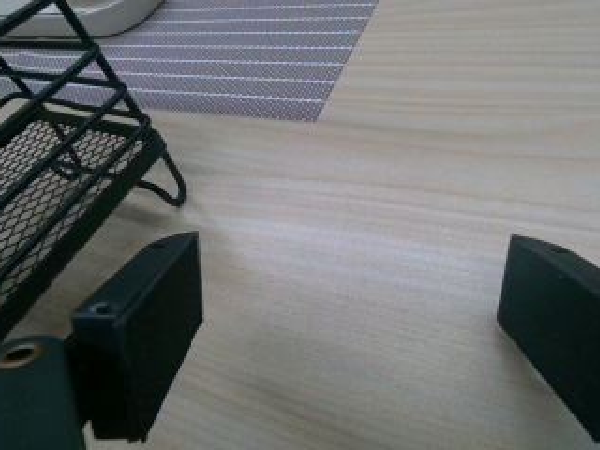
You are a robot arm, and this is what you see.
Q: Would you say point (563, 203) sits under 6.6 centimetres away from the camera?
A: No.
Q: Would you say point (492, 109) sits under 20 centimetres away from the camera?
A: Yes.
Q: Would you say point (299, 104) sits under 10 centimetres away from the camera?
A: No.
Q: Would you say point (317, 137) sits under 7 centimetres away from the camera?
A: No.
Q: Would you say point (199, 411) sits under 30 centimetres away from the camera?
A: Yes.
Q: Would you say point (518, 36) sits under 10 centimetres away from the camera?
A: No.
